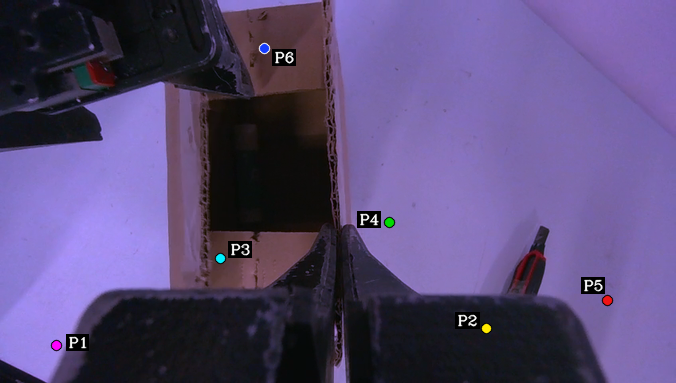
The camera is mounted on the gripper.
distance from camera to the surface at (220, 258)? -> 20.0 centimetres
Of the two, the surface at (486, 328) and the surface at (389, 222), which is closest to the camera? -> The surface at (486, 328)
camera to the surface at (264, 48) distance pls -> 19.0 centimetres
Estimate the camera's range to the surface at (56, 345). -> 28.7 centimetres
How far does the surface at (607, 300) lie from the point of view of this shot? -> 48.1 centimetres
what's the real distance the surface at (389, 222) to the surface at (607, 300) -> 35.2 centimetres
